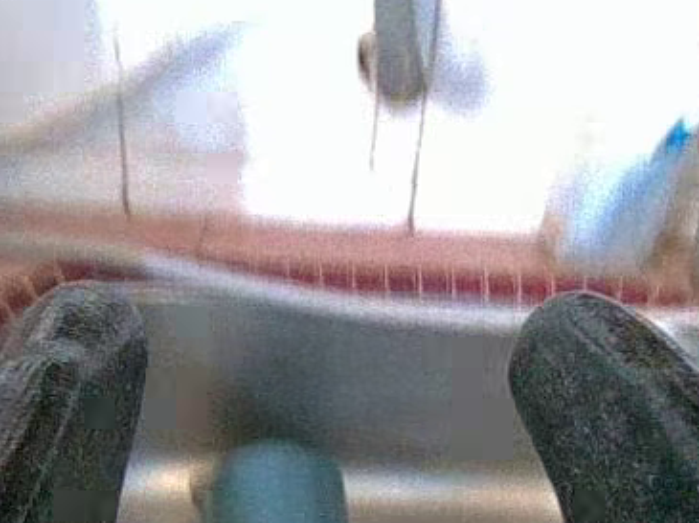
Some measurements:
From the lens, point (424, 121) is about 484 mm away.
Point (686, 380) sits 80 mm from the camera.
Point (594, 217) lies at a distance from point (221, 119) of about 229 mm.
The actual distance between point (221, 22) and point (686, 380) is close to 414 mm.
Depth comparison of point (221, 22) and point (92, 414): the farther is point (221, 22).
Point (221, 119) has a depth from the camera of 474 mm.
The distance between the lens and point (594, 217) is 451 mm.
Measured from the camera, point (638, 77) is 467 mm away.
